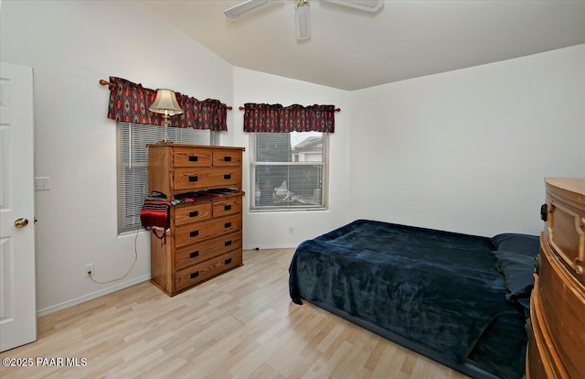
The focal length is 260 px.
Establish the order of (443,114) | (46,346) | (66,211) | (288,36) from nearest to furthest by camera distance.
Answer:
(46,346)
(66,211)
(288,36)
(443,114)

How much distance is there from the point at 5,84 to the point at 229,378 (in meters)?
2.39

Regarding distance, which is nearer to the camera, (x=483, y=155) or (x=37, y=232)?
(x=37, y=232)

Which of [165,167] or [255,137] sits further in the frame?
[255,137]

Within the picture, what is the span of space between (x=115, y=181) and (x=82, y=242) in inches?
24.5

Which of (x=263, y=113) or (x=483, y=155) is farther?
(x=263, y=113)

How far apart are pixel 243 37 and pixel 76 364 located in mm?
3223

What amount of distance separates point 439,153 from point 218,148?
277 centimetres

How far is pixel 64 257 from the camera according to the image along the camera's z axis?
2.26m

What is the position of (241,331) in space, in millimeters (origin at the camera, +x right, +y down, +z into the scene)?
(-399, 1117, 2006)

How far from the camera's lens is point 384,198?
12.5ft

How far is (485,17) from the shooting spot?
7.04ft

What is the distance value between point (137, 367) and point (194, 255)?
1.15 m

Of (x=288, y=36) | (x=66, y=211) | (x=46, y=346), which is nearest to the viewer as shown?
(x=46, y=346)

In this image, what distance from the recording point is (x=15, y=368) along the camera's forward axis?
1616mm

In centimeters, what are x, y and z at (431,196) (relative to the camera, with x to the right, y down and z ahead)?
(185, 9, 339)

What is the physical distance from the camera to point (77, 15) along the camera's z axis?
223 centimetres

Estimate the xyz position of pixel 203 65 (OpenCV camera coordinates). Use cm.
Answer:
(-114, -158, 326)

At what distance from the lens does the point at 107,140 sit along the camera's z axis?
249cm

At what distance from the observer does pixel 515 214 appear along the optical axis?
2.84 metres

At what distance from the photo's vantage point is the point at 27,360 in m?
1.68

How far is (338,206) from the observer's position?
414cm

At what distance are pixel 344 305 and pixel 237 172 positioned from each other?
1.95 m
